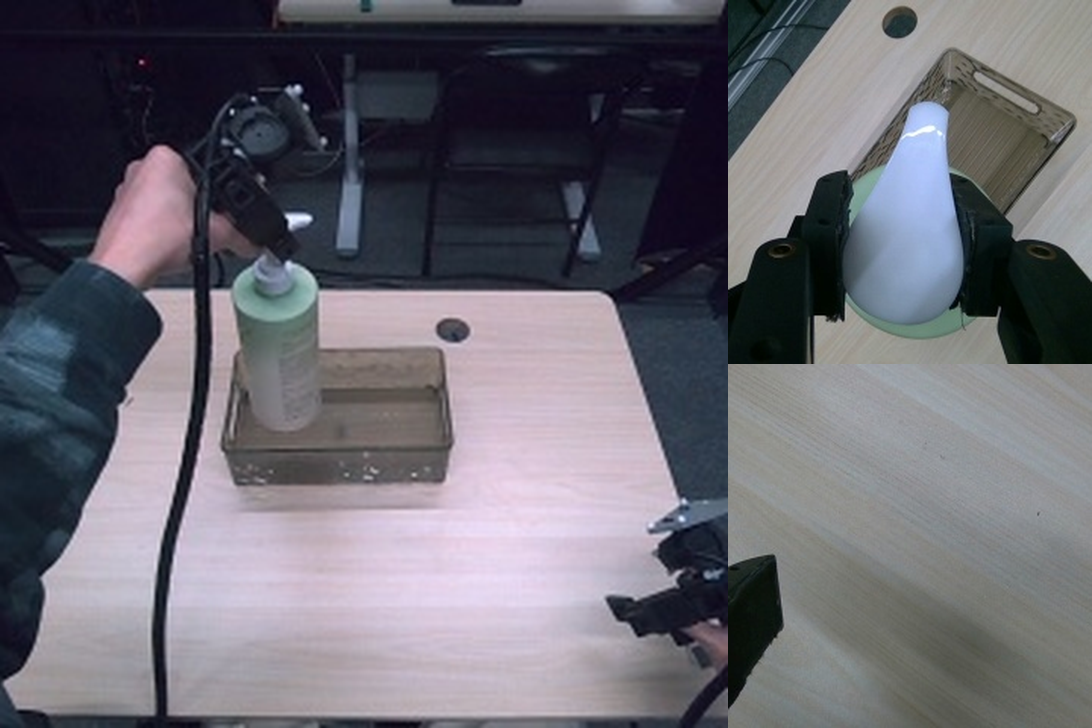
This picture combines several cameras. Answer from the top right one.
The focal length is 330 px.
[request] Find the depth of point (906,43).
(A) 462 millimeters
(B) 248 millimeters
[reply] A
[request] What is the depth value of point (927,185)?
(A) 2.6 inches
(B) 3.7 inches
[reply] B
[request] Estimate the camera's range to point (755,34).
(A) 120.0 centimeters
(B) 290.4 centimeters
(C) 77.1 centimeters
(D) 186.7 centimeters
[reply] A
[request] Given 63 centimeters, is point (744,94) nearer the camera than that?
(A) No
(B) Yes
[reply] A
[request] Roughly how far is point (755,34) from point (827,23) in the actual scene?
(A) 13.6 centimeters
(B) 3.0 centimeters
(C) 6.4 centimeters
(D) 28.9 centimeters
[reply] D
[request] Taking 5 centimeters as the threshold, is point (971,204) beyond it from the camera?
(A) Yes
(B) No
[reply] A
